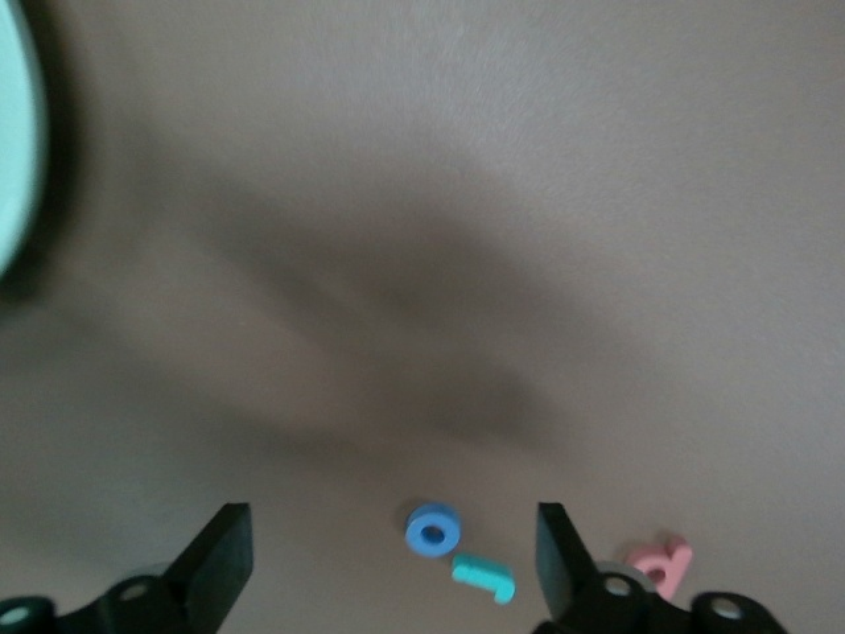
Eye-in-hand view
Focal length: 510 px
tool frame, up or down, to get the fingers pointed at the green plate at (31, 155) Up
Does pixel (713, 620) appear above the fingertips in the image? No
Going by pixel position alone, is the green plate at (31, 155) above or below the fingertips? Above
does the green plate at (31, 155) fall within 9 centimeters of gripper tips No
